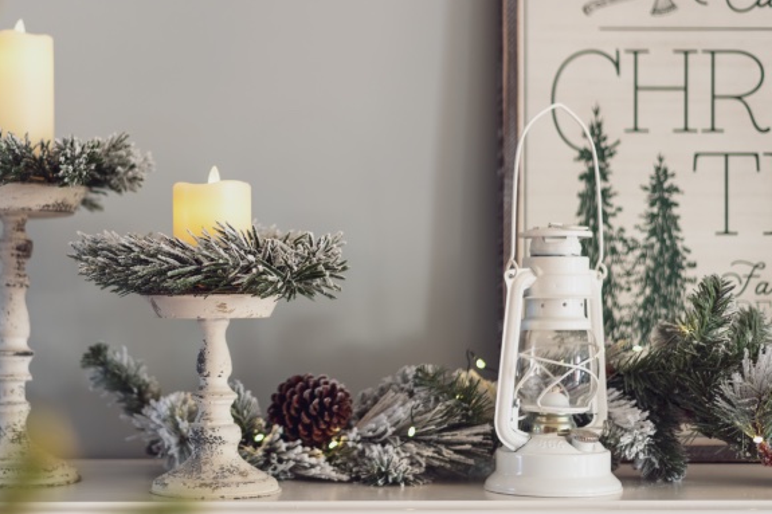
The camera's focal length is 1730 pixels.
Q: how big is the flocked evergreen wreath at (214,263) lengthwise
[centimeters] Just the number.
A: 26.4
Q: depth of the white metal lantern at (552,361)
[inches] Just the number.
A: 68.2
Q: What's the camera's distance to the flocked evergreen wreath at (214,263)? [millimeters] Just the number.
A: 1650
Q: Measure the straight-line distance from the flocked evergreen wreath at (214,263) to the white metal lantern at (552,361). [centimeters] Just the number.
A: 36.2
